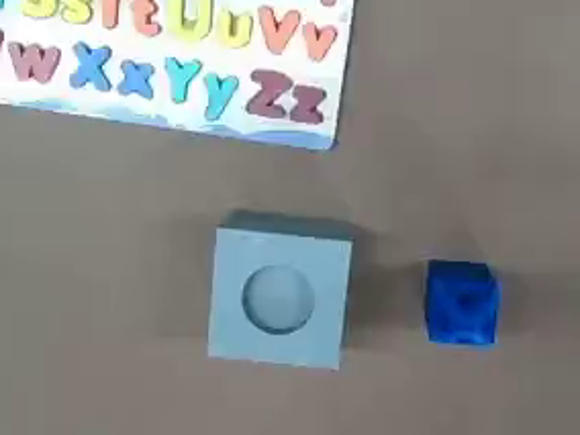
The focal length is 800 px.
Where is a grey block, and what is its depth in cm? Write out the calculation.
Location: (280, 297)
Edges: (212, 283), (346, 296)
Size in pixels = √((346 − 212)² + (296 − 283)²) = 135 px
Real size ≈ 9.0 cm
Distance = focal length × real size ÷ size in pixels = 800 × 9.0 ÷ 135 = 53.3 cm
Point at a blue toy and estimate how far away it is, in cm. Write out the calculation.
Location: (460, 307)
Edges: (423, 303), (501, 303)
Size in pixels = 501 − 423 = 78 px
Real size ≈ 5.5 cm
Distance = focal length × real size ÷ size in pixels = 800 × 5.5 ÷ 78 = 56.4 cm
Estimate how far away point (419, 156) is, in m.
0.594
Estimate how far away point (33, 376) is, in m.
0.622
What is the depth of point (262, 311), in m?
0.543
